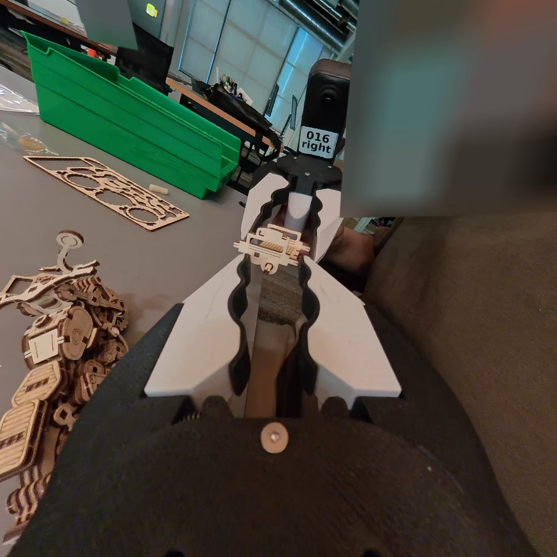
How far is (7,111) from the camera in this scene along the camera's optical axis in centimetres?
33.6

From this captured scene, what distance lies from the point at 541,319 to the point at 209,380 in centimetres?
18.2

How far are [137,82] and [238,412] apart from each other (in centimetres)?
65.4

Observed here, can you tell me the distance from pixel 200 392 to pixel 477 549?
0.197 ft

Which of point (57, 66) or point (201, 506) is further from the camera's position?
point (57, 66)

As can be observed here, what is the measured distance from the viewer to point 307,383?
0.078m

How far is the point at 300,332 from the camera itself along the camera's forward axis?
0.249 metres

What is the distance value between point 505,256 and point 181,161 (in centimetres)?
43.2

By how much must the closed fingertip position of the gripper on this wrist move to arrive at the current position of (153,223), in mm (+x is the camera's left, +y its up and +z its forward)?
(158, 55, 142)

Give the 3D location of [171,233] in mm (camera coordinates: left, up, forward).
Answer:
(138, 59, 301)

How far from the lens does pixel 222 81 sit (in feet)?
6.743

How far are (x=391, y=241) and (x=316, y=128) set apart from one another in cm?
16.3

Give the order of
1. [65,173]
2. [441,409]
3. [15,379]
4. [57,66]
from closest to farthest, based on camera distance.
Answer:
[441,409], [15,379], [65,173], [57,66]

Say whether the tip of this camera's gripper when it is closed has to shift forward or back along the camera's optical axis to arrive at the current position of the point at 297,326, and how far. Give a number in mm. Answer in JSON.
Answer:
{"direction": "forward", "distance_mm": 149}

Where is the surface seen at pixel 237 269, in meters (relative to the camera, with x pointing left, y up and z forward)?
(0.020, 0.005, 0.115)

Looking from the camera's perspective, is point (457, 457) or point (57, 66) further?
point (57, 66)

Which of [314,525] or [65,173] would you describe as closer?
[314,525]

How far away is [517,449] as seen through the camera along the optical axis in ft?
0.387

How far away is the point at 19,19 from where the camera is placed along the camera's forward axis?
1606 mm

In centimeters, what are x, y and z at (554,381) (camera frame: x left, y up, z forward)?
(-13.9, -5.2, 11.8)

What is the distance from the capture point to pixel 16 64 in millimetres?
2623

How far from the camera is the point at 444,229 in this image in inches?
8.74

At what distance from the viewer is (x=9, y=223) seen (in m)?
0.197

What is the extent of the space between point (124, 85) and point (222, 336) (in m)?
0.663

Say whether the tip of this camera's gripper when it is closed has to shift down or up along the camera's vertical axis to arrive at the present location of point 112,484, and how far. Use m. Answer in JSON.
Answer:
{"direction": "down", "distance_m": 0.053}

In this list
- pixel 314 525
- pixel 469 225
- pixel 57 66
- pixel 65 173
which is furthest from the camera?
pixel 57 66

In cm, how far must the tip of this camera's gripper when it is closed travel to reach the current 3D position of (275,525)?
12.6
